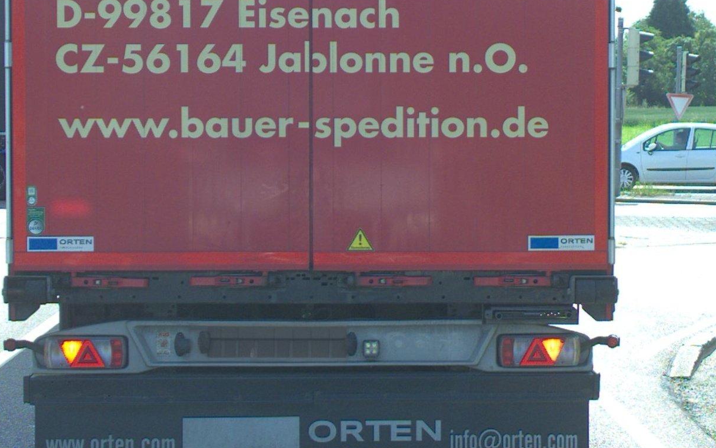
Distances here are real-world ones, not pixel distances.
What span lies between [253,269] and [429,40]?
1.20 m

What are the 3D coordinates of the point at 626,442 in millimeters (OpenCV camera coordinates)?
(1335, 1079, 10051)

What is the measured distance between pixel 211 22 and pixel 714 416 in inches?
177

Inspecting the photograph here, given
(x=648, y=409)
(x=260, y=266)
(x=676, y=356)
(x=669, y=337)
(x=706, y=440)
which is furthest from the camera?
(x=669, y=337)

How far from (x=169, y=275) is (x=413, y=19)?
57.8 inches

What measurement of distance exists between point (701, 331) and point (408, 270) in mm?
7523

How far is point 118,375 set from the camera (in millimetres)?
8547

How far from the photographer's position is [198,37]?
8433 mm

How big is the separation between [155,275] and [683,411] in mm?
3859

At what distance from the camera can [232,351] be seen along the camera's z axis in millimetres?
8581

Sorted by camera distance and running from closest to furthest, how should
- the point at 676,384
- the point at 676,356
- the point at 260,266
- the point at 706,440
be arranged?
the point at 260,266 → the point at 706,440 → the point at 676,384 → the point at 676,356

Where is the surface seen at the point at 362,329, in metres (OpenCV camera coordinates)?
(0.02, 0.55, 10.59)

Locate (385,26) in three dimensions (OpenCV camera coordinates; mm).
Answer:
(116, -818, 8386)

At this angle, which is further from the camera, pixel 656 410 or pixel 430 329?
pixel 656 410

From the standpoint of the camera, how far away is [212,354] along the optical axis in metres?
10.6

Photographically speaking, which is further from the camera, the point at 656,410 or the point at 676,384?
the point at 676,384

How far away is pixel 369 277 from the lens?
859cm

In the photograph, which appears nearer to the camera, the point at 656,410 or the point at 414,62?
the point at 414,62

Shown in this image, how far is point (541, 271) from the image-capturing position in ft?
27.5

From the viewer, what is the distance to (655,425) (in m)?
10.7

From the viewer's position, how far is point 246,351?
859 centimetres

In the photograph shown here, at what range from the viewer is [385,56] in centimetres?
844

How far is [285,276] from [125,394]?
0.83m
